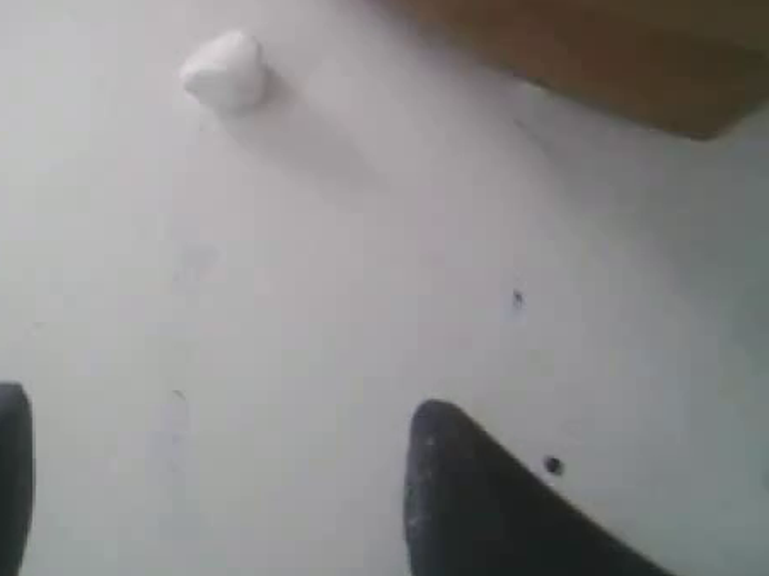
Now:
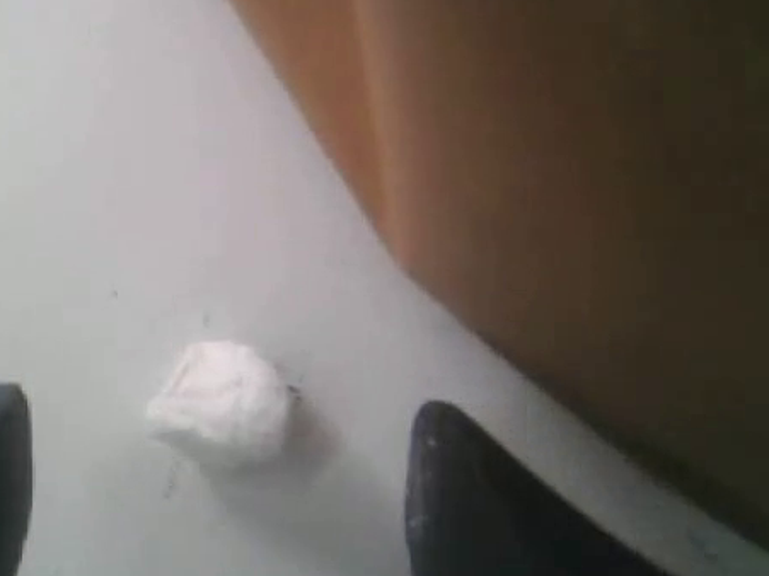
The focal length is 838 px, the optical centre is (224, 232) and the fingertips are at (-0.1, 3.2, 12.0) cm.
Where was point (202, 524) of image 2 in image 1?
[218, 143]
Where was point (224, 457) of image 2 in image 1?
[229, 102]
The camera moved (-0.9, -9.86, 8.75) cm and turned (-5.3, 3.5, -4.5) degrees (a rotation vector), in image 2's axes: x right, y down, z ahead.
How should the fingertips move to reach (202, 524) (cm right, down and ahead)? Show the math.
In image 1: (218, 143)
Lens distortion: small
Corrected for the turn = (218, 143) rotated by (5.3, -3.5, 4.5) degrees = (176, 61)
Parallax in y = 61 - 524 = -463 px
Pixels from centre = 61 - 232 = -171 px
Depth = (focal length · move down - pixels from centre · move ahead) / parallax = (838 · (-9.86) - (-171) · 8.75) / (-463) = (-8262.68 - (-1496.25)) / (-463) = -6766.43 / (-463) = 14.6 cm
Right of the camera = (x - centre x) · depth / focal length = (202 - 224) · 14.6 / 838 = -0.4 cm
Down from the camera = (y - centre y) · depth / focal length = (524 - 232) · 14.6 / 838 = 5.1 cm
Offset = (right, down, depth) - fingertips = (-0.4, 5.1, 14.6) - (-0.1, 3.2, 12.0) = (-0.3, 1.9, 2.6) cm
Between the fingers? no
